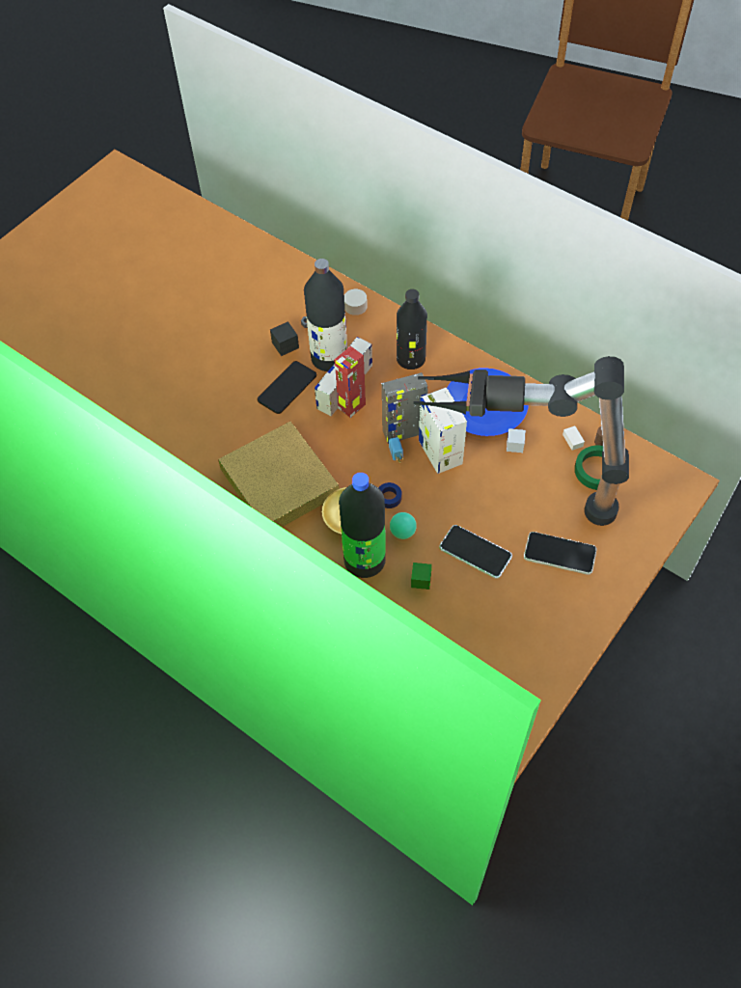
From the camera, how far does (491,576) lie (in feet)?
7.165

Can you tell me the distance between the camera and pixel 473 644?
210.7 cm

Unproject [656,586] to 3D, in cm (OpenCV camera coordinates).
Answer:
(86.4, 27.8, 318.3)

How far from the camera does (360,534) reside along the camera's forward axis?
2.035m

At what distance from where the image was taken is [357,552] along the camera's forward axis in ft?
6.892

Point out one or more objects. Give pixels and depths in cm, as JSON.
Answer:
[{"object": "block", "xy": [421, 575], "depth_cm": 214.8}]

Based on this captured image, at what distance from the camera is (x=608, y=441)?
2.011 m

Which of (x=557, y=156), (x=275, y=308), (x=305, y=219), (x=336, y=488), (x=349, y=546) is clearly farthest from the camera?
(x=557, y=156)

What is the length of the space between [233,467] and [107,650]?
1078 millimetres

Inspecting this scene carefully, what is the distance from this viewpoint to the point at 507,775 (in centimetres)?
178.8

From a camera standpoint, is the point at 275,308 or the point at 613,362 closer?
the point at 613,362

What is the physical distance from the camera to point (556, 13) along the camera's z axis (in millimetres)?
4351

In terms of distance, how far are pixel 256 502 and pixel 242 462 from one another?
0.353 ft

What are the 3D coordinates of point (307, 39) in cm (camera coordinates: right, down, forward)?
(-27.7, -199.5, 462.3)

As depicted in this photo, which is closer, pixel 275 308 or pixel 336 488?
pixel 336 488

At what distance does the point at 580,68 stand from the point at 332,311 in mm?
2010

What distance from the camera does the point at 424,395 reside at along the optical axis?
2256 mm

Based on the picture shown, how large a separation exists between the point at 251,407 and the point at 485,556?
2.141 ft
